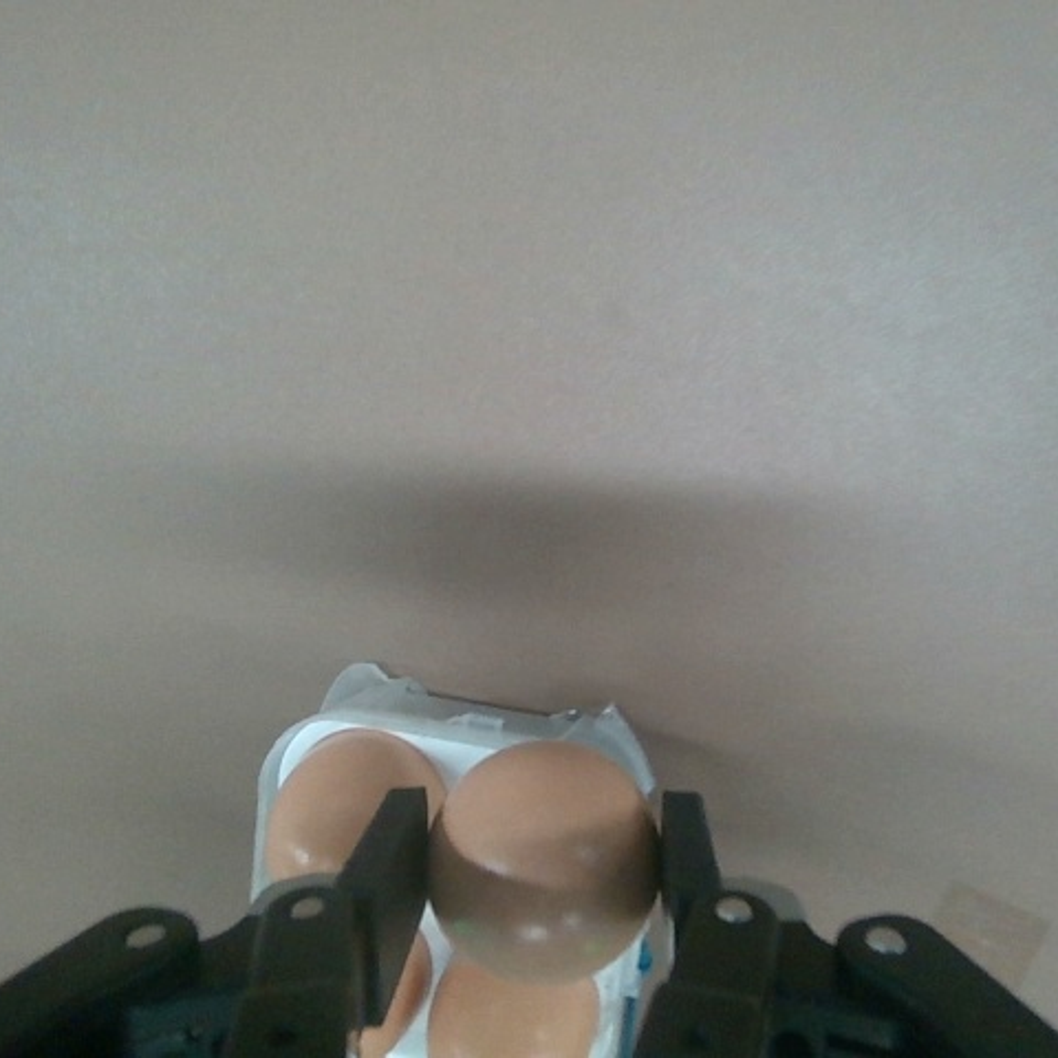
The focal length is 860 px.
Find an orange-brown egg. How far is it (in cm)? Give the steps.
Pixel: (483, 1015)
Endpoints: (433, 1007), (596, 1007)
Size in the image = 596 - 433 = 163 px
True size ≈ 4.0 cm
Distance = focal length × true size / size in the image = 860 × 4.0 / 163 = 21.1 cm
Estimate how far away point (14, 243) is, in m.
0.251
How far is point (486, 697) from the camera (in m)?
0.248
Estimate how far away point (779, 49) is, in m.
0.219
